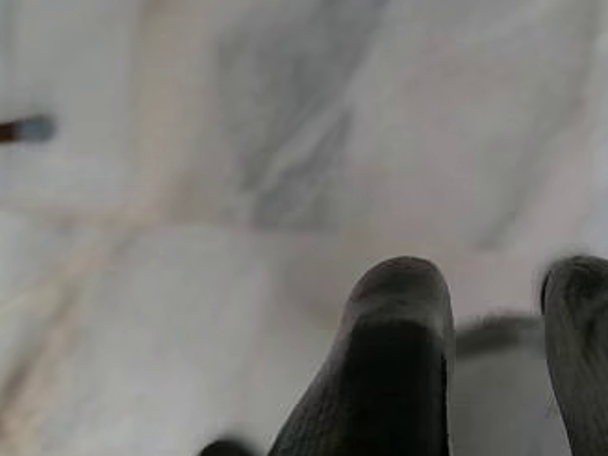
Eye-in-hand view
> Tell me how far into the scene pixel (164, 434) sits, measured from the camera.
Roughly 28.8 inches.
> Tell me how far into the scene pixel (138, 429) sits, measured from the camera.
Roughly 29.3 inches.
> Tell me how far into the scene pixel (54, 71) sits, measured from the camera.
Roughly 32.7 inches.
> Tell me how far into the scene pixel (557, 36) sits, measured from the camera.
Roughly 23.9 inches.
